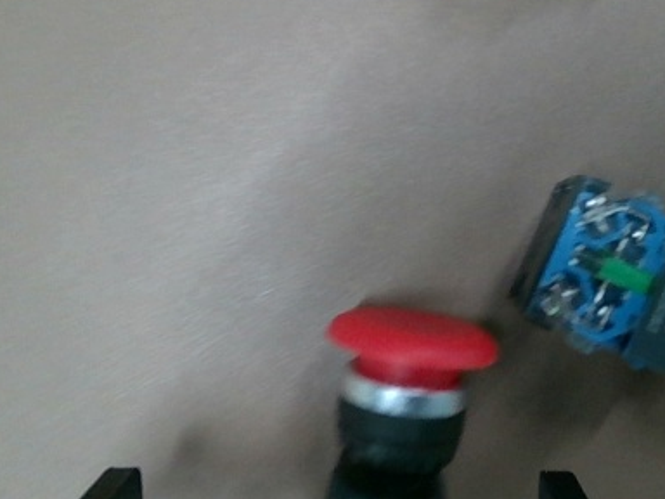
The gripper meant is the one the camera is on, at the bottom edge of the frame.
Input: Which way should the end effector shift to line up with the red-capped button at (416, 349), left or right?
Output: I'm going with right.
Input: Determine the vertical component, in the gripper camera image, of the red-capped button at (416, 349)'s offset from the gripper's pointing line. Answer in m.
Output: The red-capped button at (416, 349) is 0.038 m up.
